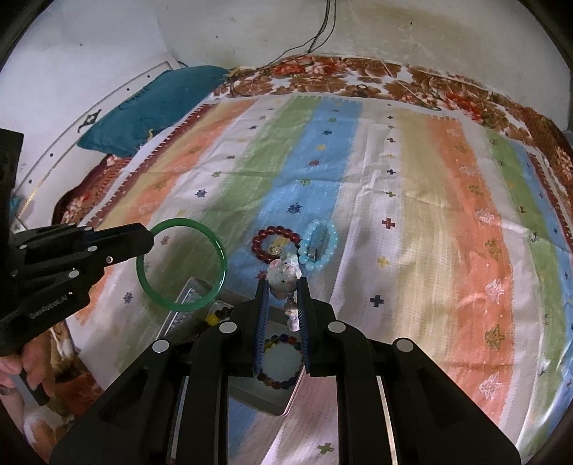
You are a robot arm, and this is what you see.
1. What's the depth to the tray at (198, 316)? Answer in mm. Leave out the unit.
233
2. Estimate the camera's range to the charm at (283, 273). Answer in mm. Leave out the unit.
124
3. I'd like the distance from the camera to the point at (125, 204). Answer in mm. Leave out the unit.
433
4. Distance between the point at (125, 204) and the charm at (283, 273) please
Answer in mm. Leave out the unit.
509
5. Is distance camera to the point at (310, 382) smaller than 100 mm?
No.
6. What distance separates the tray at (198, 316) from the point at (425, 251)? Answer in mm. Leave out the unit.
298
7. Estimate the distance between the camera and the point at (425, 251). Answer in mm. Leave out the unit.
251
